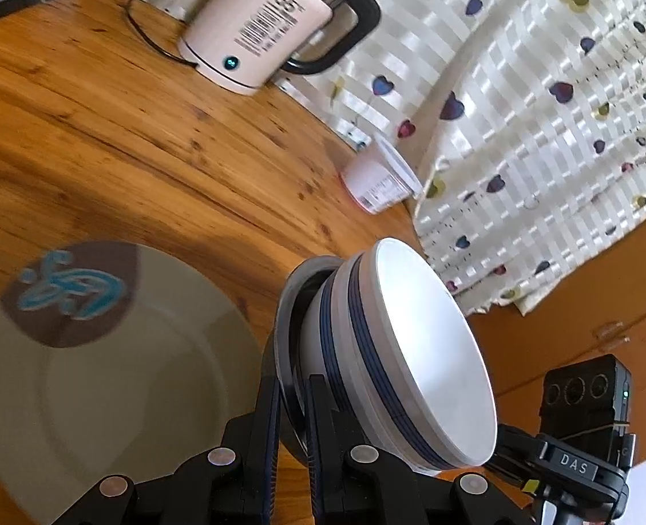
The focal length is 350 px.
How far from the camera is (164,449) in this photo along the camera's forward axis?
0.433 feet

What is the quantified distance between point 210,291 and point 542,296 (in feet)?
3.847

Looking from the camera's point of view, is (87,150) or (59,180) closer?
(59,180)

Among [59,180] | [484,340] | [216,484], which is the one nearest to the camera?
[216,484]

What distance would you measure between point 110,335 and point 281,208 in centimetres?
24.9

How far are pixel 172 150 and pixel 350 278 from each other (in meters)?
0.227

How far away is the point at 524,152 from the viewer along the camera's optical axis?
2.318 ft

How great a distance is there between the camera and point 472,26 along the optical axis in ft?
1.792

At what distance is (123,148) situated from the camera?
0.233 meters

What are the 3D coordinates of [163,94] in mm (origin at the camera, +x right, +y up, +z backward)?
(-161, 181, -312)

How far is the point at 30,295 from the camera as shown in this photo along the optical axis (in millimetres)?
107

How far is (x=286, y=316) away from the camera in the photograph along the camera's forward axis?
0.142 meters

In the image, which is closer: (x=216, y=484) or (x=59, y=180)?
(x=216, y=484)

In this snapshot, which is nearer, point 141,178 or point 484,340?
point 141,178

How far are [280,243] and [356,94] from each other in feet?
1.603

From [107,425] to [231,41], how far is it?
0.443m

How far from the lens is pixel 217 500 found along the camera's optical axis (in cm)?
6.1

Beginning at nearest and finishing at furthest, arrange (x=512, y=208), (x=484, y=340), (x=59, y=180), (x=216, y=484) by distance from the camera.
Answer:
(x=216, y=484), (x=59, y=180), (x=512, y=208), (x=484, y=340)

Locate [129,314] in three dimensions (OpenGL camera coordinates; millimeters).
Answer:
(-93, -23, -149)

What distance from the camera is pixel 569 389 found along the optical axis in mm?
221

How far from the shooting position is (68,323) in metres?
0.120

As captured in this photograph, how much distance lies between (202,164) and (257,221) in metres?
0.073

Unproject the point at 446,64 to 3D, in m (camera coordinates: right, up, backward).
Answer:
(0.264, 0.417, -0.624)
